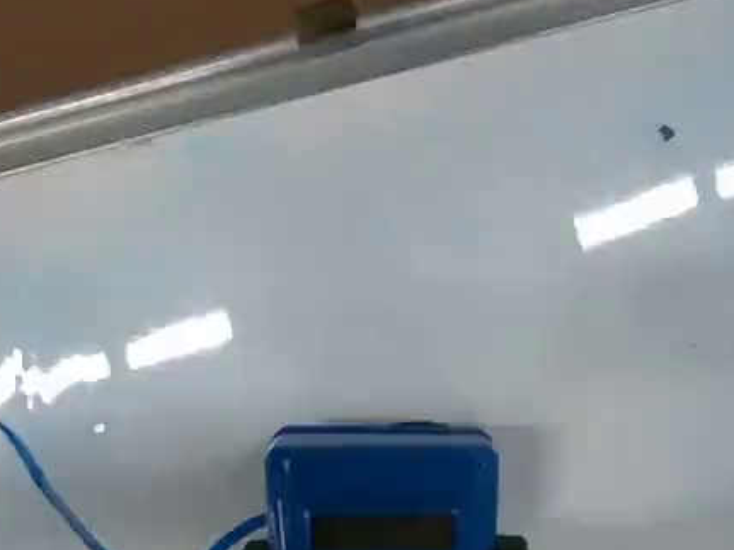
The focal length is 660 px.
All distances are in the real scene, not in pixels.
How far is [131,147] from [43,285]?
4.6cm

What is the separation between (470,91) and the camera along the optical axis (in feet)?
0.58

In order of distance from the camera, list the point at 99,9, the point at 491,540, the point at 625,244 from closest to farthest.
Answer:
the point at 491,540
the point at 625,244
the point at 99,9

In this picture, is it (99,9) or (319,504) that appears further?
(99,9)

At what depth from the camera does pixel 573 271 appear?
6.59 inches

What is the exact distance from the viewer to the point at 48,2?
21.1cm

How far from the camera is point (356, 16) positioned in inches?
7.09

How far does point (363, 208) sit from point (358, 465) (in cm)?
7.1

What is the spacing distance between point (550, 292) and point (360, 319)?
0.166 feet

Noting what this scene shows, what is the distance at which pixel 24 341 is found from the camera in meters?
0.19

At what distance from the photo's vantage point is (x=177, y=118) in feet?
0.62

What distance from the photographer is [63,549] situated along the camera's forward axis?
185 millimetres

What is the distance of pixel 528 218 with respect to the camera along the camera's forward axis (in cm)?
17.0

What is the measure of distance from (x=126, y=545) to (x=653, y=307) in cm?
15.6

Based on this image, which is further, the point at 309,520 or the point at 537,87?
the point at 537,87

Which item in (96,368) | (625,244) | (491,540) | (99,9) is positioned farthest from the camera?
(99,9)

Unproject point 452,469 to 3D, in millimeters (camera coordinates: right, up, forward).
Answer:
(18, -41, 136)

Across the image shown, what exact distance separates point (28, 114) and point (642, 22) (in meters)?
0.17

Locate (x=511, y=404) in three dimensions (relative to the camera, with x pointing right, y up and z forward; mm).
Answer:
(38, -34, 167)

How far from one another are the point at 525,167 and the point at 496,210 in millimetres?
13

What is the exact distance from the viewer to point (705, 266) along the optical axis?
0.530 ft

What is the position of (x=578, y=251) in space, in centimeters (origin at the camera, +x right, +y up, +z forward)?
(5.5, 0.6, 16.8)
